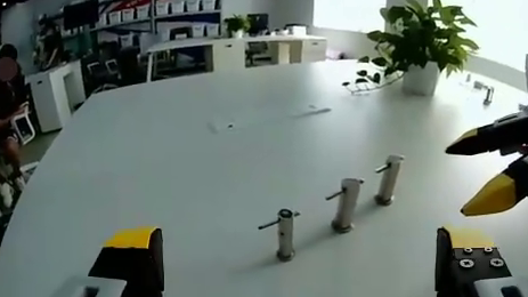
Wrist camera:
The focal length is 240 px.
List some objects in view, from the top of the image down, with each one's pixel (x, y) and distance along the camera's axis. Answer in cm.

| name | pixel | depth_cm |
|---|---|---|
| white storage bin | [177, 7] | 413.9 |
| white storage bin | [161, 7] | 394.6 |
| black computer monitor | [259, 23] | 361.7 |
| green potted plant | [236, 25] | 314.5 |
| white storage bin | [197, 30] | 455.5 |
| white storage bin | [211, 30] | 469.4 |
| white desk | [222, 55] | 273.9 |

